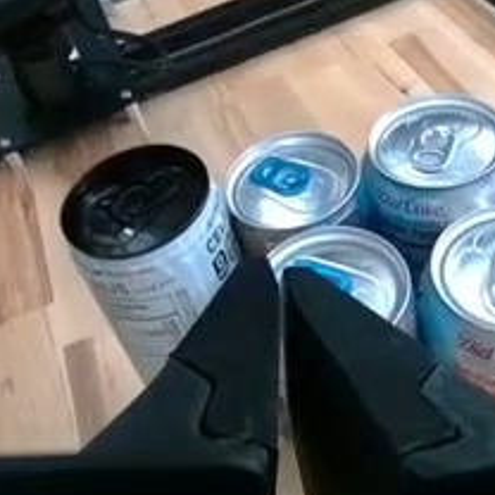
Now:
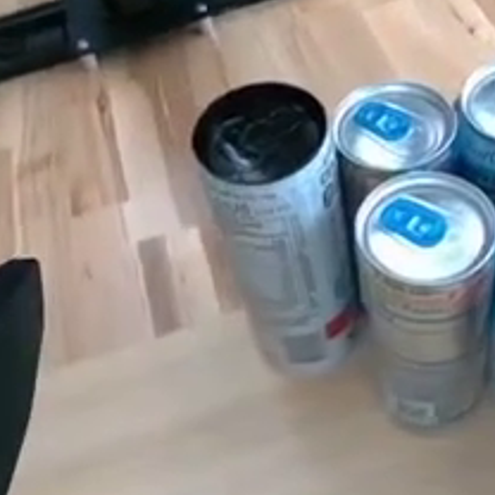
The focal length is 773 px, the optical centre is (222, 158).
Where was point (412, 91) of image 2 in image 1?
[313, 142]
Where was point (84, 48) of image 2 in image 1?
[6, 147]
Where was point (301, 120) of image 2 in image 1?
[180, 181]
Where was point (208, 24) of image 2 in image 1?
[135, 111]
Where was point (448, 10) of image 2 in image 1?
[379, 74]
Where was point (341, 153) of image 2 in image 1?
[235, 216]
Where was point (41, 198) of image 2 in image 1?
out of view
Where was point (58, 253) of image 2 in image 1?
out of view
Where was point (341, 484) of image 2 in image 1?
out of view
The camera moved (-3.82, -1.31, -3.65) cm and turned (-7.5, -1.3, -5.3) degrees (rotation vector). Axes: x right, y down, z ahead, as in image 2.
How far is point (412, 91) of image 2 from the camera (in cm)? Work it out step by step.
In image 1: (313, 142)
Lens distortion: small
With the camera's turn undone = (313, 142) rotated by (7.5, 1.3, 5.3) degrees = (338, 49)
Disparity in x = 338 − 412 = -74 px
Pixels from centre = 338 − 222 = 116 px
Depth = (focal length × move right − pixels from centre × move ahead) / disparity = (773 × (-3.82) − 116 × (-3.65)) / (-74) = (-2952.86 − (-423.4)) / (-74) = -2529.46 / (-74) = 34.2 cm
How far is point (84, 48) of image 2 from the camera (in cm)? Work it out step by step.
In image 1: (6, 147)
Lens distortion: small
With the camera's turn undone = (6, 147) rotated by (7.5, 1.3, 5.3) degrees = (29, 26)
Disparity in x = 29 − 84 = -55 px
Pixels from centre = 29 − 222 = -193 px
Depth = (focal length × move right − pixels from centre × move ahead) / disparity = (773 × (-3.82) − (-193) × (-3.65)) / (-55) = (-2952.86 − 704.45) / (-55) = -3657.31 / (-55) = 66.5 cm
